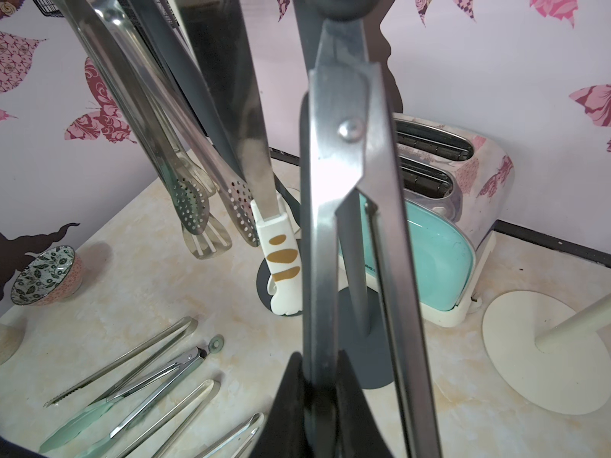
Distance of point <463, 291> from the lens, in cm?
30.6 cm
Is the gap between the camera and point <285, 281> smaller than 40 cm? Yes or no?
yes
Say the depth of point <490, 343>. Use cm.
33.9 cm
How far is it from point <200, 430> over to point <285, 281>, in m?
0.309 m
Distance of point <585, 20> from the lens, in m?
0.247 m
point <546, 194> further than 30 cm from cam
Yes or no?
yes
